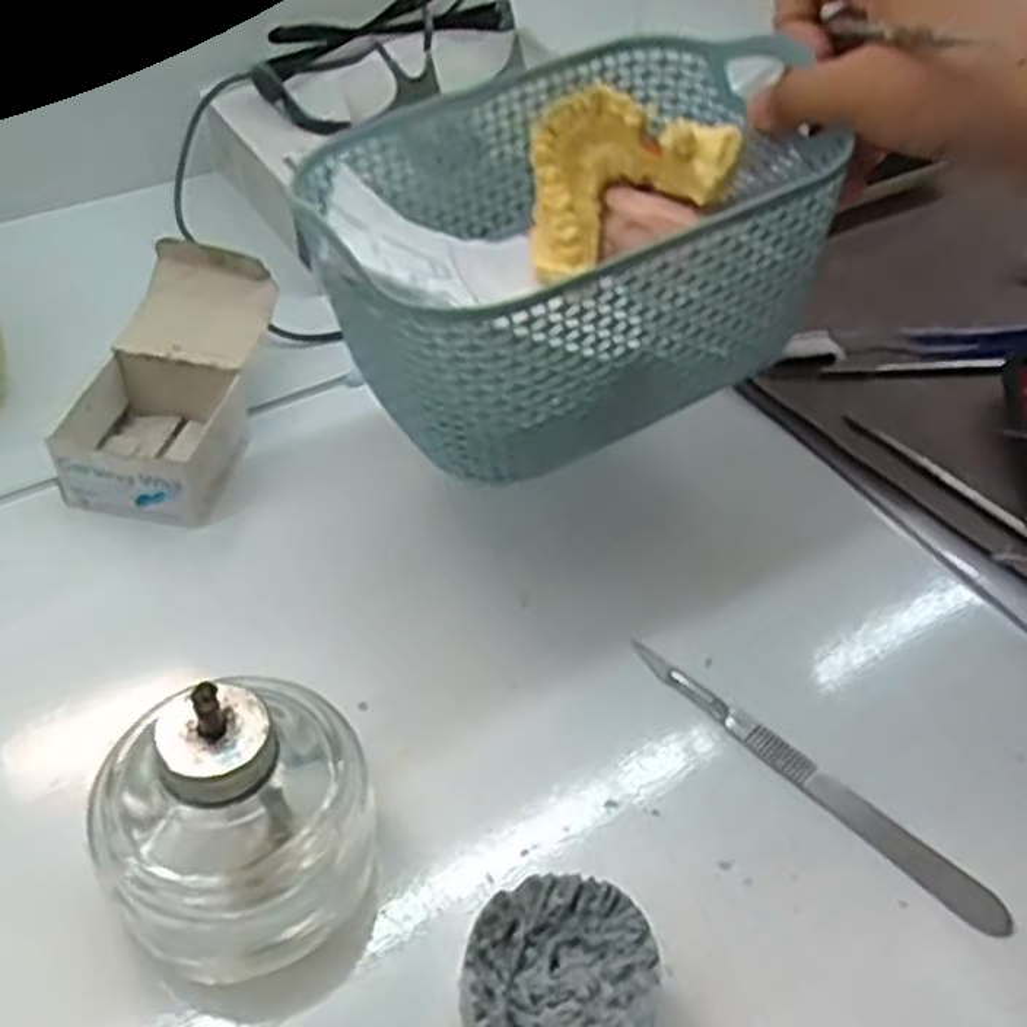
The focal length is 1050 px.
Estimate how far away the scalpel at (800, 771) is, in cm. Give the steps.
Endpoints: (634, 649), (1014, 932)
Actual size ≈ 15.2 cm
Apparent size = √((1014 − 634)² + (932 − 649)²) = 474 px
Distance from the camera = focal length × actual size / apparent size = 1050 × 15.2 / 474 = 33.7 cm
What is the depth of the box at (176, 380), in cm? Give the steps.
Endpoints: (243, 253), (104, 513)
Actual size ≈ 11.5 cm
Apparent size = √((243 − 104)² + (513 − 253)²) = 295 px
Distance from the camera = focal length × actual size / apparent size = 1050 × 11.5 / 295 = 40.9 cm
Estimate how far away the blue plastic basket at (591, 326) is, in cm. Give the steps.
Endpoints: (354, 363), (854, 140)
Actual size ≈ 18.9 cm
Apparent size = √((854 − 354)² + (363 − 140)²) = 547 px
Distance from the camera = focal length × actual size / apparent size = 1050 × 18.9 / 547 = 36.3 cm
